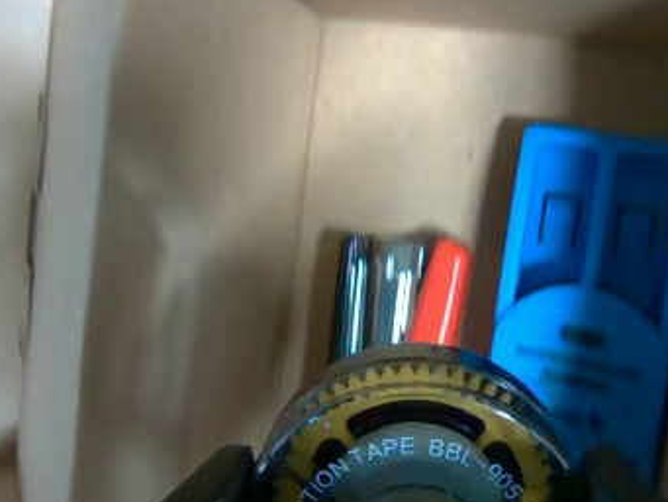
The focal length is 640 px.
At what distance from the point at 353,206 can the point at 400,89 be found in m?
0.04

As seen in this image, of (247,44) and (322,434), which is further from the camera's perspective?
(247,44)

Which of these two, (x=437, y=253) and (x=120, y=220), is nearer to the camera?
(x=120, y=220)

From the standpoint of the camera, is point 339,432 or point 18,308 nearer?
point 339,432

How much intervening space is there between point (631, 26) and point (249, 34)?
111 millimetres

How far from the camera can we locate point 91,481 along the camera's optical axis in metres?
0.15

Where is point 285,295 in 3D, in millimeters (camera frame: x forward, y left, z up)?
(231, 17, -16)

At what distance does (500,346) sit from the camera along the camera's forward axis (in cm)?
18.2

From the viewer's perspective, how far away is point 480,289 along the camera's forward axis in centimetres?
20.9

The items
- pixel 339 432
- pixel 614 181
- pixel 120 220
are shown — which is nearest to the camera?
pixel 339 432

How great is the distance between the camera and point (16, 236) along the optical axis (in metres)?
0.27

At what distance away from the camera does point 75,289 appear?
0.15 meters

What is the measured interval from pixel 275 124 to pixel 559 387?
0.12 metres

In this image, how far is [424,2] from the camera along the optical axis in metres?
0.19

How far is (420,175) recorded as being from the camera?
0.713ft

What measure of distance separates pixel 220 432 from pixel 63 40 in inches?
5.36

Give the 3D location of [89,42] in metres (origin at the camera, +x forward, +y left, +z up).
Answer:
(0.166, 0.060, 0.052)

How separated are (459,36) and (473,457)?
0.17m

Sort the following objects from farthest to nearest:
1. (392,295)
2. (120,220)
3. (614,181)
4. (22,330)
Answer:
(22,330)
(392,295)
(614,181)
(120,220)

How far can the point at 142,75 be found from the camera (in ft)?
0.49

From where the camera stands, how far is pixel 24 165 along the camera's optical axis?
26.5 cm

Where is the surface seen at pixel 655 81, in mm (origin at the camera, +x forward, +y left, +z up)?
(190, -101, 53)

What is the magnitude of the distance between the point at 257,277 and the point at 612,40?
0.448 ft
